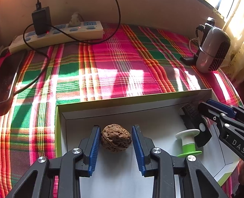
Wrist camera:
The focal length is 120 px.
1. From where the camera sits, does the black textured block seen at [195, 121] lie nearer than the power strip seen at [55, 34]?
Yes.
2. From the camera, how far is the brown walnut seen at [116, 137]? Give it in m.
Depth: 0.103 metres.
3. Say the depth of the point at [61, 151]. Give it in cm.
The point at [61, 151] sits about 9.0 centimetres away.
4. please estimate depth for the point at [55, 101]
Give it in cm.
That's 14.3 centimetres.
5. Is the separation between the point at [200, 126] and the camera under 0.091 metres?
No.
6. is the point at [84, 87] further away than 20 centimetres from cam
No.
